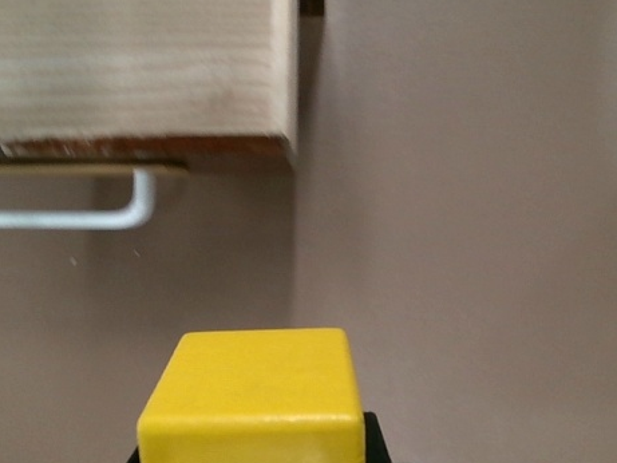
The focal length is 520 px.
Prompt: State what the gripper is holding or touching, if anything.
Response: It appears to be a yellow block.

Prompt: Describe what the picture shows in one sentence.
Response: A bright yellow block sits at the bottom edge in front of a plain brownish-pink surface, with a pale wooden piece and a bent white rod or handle at the upper left.

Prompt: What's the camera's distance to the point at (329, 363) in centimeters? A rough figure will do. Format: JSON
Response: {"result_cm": 14}

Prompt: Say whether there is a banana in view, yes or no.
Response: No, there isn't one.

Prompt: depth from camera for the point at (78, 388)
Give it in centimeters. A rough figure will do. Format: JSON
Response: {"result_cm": 42}

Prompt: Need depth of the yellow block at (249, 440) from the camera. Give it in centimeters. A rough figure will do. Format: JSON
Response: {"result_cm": 11}

